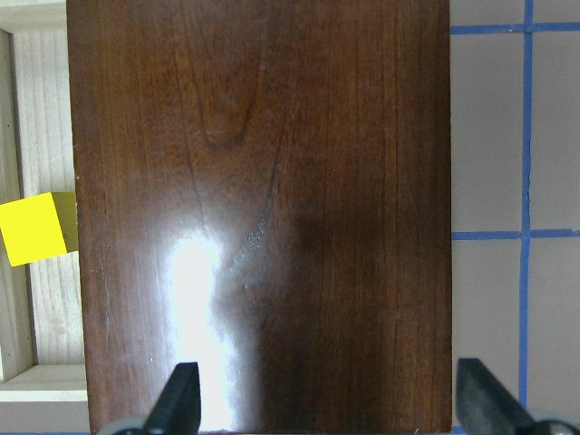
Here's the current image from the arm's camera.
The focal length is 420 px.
[request] Which has the larger depth value, pixel column 211, row 133 or pixel column 75, row 421? Reply in plain English.
[reply] It's pixel column 75, row 421.
[request] What is the distance between the camera and pixel column 338, row 363? Roughly is fine. Reply in plain English.
[reply] 0.30 metres or so.
[request] Let me know the depth of pixel column 12, row 416. Roughly is fine. Reply in plain English.
[reply] Somewhere near 0.53 metres.
[request] Looking at this photo, what's the depth of pixel column 327, row 303? Roughly is fine. Reply in plain English.
[reply] I'd say 0.29 metres.
[request] How far is pixel column 425, row 31 away from pixel column 327, row 303? Roughly is fine. Reply in plain English.
[reply] Approximately 0.20 metres.
[request] What's the 3D distance pixel column 75, row 421 to pixel column 12, row 416? Roughly is fine. Reply in plain English.
[reply] ~0.08 metres
[request] What's the camera's distance to pixel column 104, row 333? Roughly is fine. Reply in plain English.
[reply] Roughly 0.30 metres.
